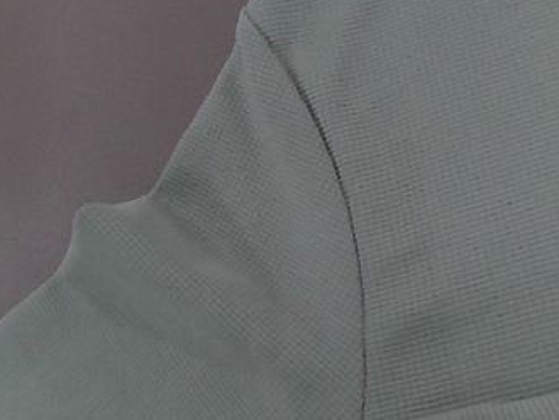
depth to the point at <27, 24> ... 36.0 cm
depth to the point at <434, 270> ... 25.8 cm
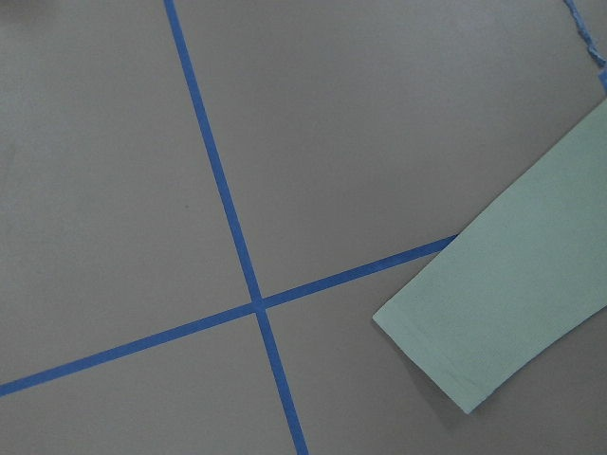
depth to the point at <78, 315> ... 41.6 cm
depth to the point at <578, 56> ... 45.1 cm
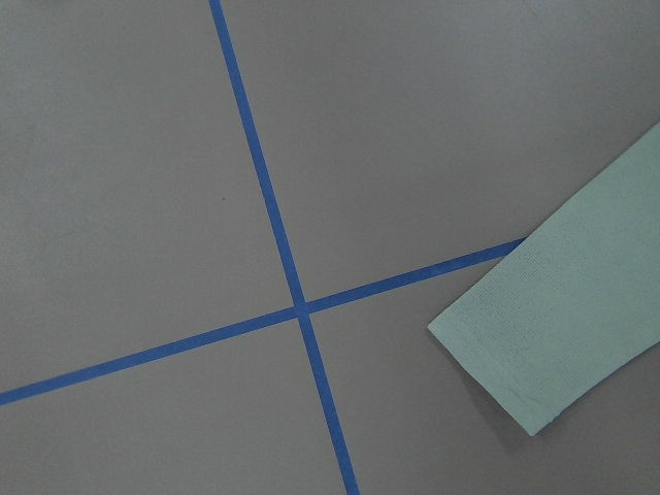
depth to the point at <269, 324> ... 40.7 cm
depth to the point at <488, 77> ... 43.1 cm
